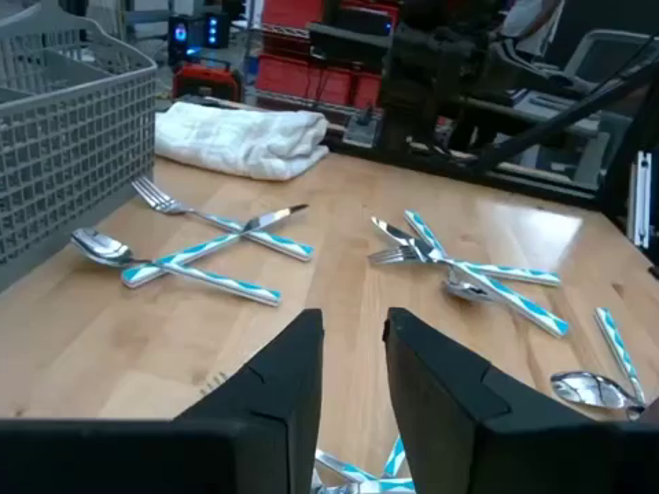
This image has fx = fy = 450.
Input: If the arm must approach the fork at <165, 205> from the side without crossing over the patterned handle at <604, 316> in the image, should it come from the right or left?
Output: Left
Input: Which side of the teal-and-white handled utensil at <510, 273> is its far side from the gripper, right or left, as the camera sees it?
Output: Right
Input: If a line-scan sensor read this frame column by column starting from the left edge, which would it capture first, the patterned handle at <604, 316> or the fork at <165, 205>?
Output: The fork
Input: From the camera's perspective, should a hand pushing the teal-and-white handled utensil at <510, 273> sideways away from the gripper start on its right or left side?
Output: Left
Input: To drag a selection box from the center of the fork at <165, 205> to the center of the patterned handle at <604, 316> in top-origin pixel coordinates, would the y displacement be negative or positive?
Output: Positive
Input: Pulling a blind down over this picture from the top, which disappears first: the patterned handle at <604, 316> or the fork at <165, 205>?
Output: The fork
